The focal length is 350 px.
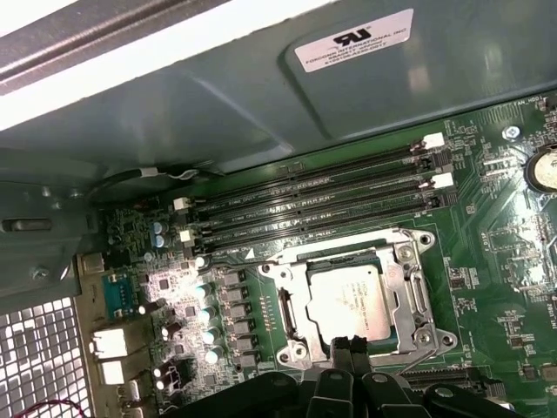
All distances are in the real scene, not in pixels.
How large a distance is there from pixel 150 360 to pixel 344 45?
231 millimetres

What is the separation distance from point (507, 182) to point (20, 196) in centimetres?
24.1

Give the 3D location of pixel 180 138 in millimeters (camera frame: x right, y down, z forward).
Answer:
(-41, -32, 145)

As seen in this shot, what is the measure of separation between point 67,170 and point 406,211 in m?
0.171

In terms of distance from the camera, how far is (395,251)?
0.188 metres

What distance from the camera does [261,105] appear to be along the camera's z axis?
123 millimetres

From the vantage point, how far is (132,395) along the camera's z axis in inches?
8.86

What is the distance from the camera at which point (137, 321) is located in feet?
0.739

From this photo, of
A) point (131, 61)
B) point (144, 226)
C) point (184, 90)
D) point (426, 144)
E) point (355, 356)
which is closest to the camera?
point (131, 61)

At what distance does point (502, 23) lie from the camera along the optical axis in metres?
0.097

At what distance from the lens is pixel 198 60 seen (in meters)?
0.086

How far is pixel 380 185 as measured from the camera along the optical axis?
193 millimetres

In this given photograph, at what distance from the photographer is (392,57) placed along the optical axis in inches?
4.13

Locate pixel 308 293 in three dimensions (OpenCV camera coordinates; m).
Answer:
(0.018, 0.044, 0.198)

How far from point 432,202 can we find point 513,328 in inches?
3.05

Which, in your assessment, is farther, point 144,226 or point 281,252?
point 144,226

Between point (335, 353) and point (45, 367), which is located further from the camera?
point (45, 367)

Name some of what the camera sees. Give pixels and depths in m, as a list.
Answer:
- cpu cover [412,296]: 0.184 m
